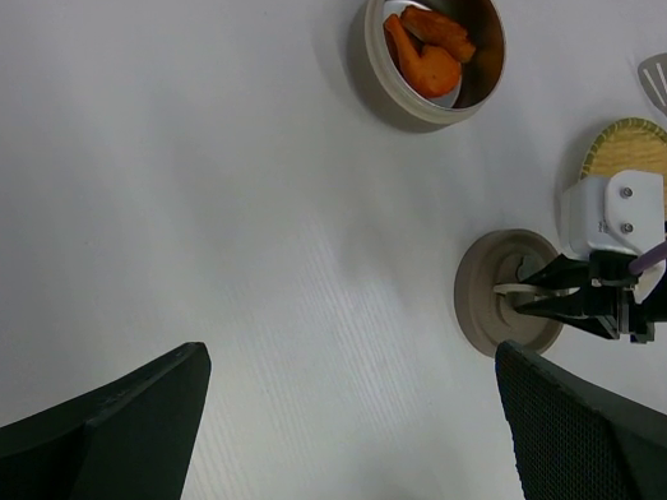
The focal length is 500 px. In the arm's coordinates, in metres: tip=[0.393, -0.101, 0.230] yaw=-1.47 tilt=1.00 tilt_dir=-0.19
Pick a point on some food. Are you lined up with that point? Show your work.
Food: pixel (434, 54)
Going straight down, the gripper lands at: (225, 336)
Gap right in the picture ≈ 0.149 m
Gap up in the picture ≈ 0.216 m
Picture right, in the arm's axes = (cos(yaw), sin(yaw)) = (cos(-1.47), sin(-1.47)) = (0.101, -0.995)
Picture up, in the arm's axes = (-sin(yaw), cos(yaw)) = (0.995, 0.101)
Move = gap right · picture right + gap up · picture up = 0.149 · (0.101, -0.995) + 0.216 · (0.995, 0.101) = (0.230, -0.126) m
Target = tip + move = (0.393, -0.101) + (0.230, -0.126) = (0.623, -0.227) m
Length of the move = √(0.230² + (-0.126)²) = 0.262 m
Lined up (within 0.02 m)? 0.262 ≥ 0.02, so no
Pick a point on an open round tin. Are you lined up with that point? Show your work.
Open round tin: pixel (376, 60)
Going straight down, the gripper lands at: (225, 336)
Gap right in the picture ≈ 0.092 m
Gap up in the picture ≈ 0.191 m
Picture right, in the arm's axes = (cos(yaw), sin(yaw)) = (cos(-1.47), sin(-1.47)) = (0.101, -0.995)
Picture up, in the arm's axes = (-sin(yaw), cos(yaw)) = (0.995, 0.101)
Move = gap right · picture right + gap up · picture up = 0.092 · (0.101, -0.995) + 0.191 · (0.995, 0.101) = (0.199, -0.072) m
Target = tip + move = (0.393, -0.101) + (0.199, -0.072) = (0.592, -0.173) m
Length of the move = √(0.199² + (-0.072)²) = 0.212 m
Lined up (within 0.02 m)? 0.212 ≥ 0.02, so no
